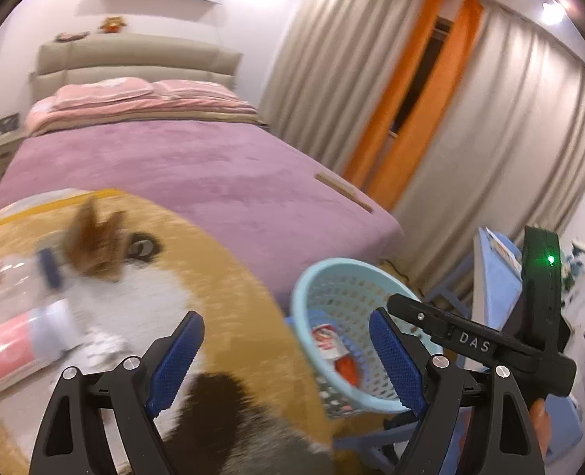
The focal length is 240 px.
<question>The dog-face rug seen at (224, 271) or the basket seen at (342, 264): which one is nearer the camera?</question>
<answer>The dog-face rug.</answer>
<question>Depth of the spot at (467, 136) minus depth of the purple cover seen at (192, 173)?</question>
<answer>42.1 centimeters.</answer>
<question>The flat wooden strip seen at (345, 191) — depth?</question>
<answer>117.2 centimeters.</answer>
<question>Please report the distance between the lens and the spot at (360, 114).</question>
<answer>172.2 centimeters.</answer>
